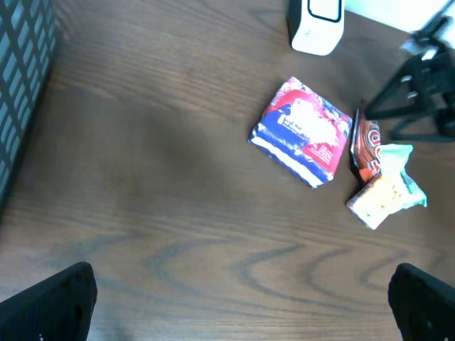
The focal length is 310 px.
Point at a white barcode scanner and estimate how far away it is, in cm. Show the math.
Pixel: (317, 15)
Edge pixels: (289, 27), (343, 27)
Apparent size = 343 − 289 = 54 px
Physical size ≈ 9.6 cm
Distance from the camera = focal length × physical size ÷ apparent size = 310 × 9.6 ÷ 54 = 55.1 cm
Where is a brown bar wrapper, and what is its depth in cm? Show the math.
Pixel: (367, 133)
Edge pixels: (352, 142), (380, 143)
Apparent size = √((380 − 352)² + (143 − 142)²) = 28 px
Physical size ≈ 4.6 cm
Distance from the camera = focal length × physical size ÷ apparent size = 310 × 4.6 ÷ 28 = 50.9 cm
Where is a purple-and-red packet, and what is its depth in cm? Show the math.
Pixel: (301, 129)
Edge pixels: (268, 107), (340, 158)
Apparent size = √((340 − 268)² + (158 − 107)²) = 88 px
Physical size ≈ 13.2 cm
Distance from the camera = focal length × physical size ÷ apparent size = 310 × 13.2 ÷ 88 = 46.5 cm
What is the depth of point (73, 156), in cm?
38.4
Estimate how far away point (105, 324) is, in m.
0.336
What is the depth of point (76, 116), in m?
0.401
